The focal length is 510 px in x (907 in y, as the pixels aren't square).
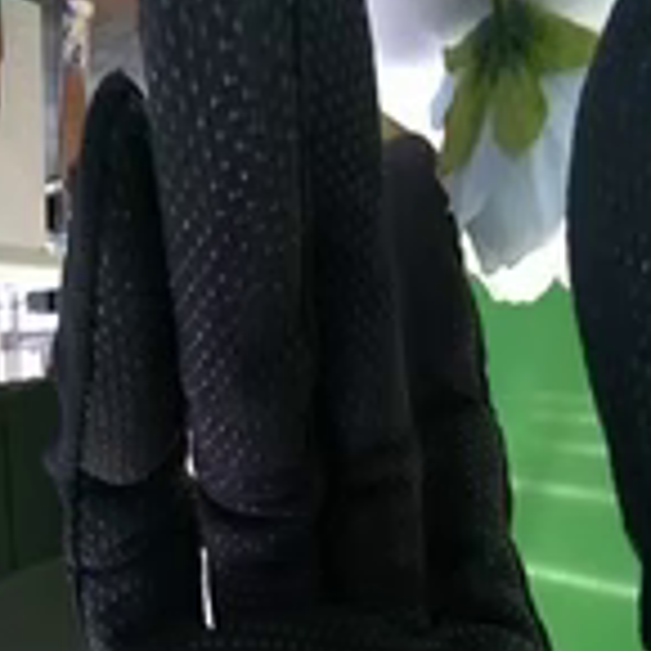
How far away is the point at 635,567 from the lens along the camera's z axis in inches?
44.01

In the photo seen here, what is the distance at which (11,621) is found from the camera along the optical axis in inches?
28.25

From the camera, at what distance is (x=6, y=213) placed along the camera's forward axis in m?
1.95

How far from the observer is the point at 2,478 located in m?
0.72

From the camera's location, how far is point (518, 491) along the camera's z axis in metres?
1.23

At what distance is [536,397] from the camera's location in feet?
3.96

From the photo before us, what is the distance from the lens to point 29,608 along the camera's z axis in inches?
29.08

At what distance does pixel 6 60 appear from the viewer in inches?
77.69

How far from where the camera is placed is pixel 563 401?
3.876 ft
